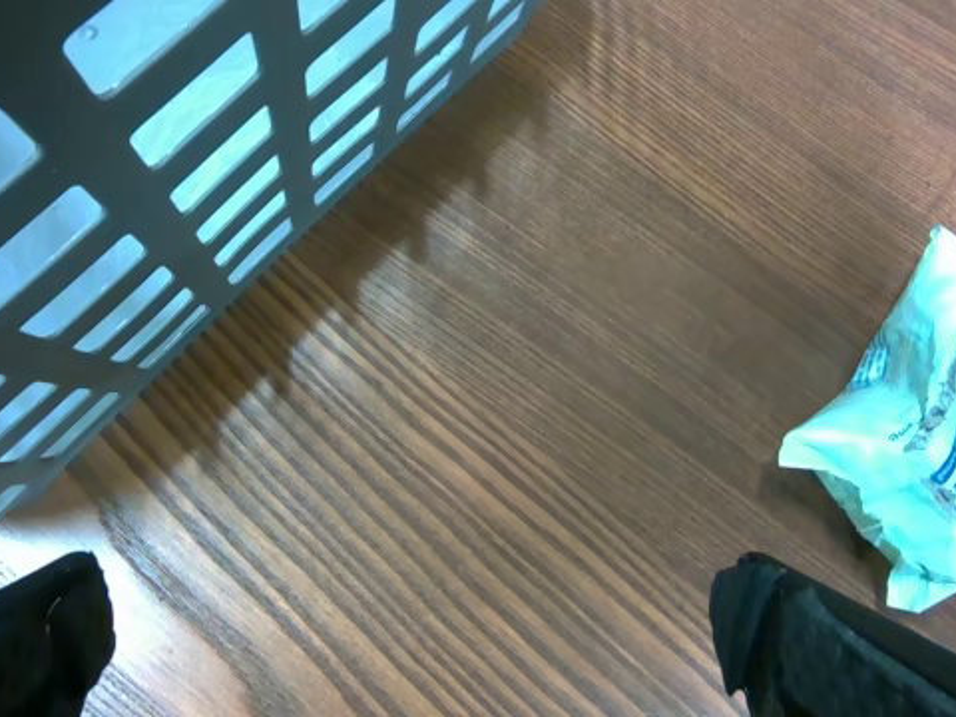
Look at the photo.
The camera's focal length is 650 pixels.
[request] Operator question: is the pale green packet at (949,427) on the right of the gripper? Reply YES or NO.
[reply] YES
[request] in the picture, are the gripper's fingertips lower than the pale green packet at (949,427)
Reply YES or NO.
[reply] YES
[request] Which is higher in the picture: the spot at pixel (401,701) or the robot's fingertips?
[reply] the robot's fingertips
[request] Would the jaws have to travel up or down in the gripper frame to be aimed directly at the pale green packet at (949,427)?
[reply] down
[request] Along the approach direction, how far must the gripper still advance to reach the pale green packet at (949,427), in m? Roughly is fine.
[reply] 0.11 meters
